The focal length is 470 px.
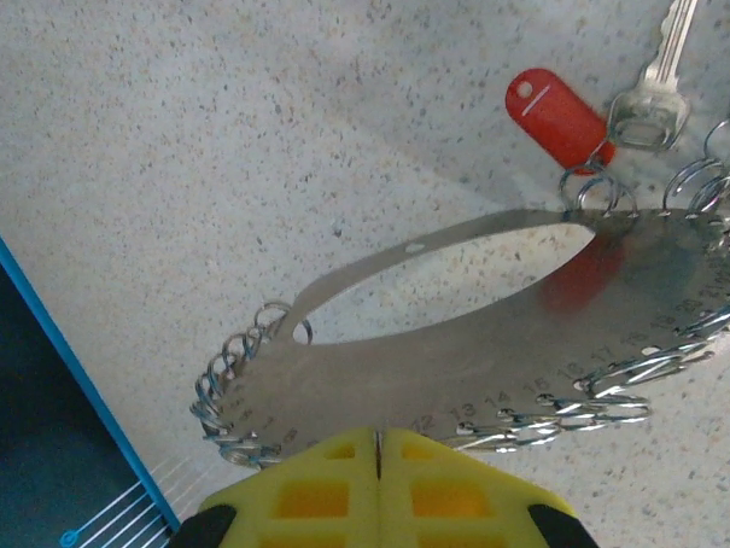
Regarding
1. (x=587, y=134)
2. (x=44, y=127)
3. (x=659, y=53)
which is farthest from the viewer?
(x=44, y=127)

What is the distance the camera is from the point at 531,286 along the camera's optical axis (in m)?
0.21

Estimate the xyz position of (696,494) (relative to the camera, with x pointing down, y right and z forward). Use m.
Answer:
(0.100, 0.151, 0.210)

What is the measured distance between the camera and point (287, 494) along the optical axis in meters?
0.07

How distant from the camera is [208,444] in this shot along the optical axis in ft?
1.51

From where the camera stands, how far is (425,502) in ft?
0.23

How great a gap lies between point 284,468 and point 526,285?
169 mm

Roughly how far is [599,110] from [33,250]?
553 millimetres

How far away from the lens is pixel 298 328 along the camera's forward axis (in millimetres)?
315

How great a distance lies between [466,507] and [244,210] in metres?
0.26

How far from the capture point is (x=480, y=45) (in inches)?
7.33

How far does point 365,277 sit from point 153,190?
182mm

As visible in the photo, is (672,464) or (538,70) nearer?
(538,70)

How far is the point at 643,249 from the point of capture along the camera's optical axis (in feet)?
0.56

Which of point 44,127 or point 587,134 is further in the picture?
point 44,127

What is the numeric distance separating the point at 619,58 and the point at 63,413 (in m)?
0.69

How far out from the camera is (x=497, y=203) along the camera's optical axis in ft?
0.68

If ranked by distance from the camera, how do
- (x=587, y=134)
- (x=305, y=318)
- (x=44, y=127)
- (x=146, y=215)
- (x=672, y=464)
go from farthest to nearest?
(x=44, y=127)
(x=146, y=215)
(x=305, y=318)
(x=672, y=464)
(x=587, y=134)

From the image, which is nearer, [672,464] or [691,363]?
[691,363]

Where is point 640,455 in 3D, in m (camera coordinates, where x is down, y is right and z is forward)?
(0.086, 0.130, 0.217)

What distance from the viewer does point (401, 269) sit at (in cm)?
25.1

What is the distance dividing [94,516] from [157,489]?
0.07 m

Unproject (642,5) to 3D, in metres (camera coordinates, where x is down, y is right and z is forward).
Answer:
(-0.089, 0.092, 0.154)
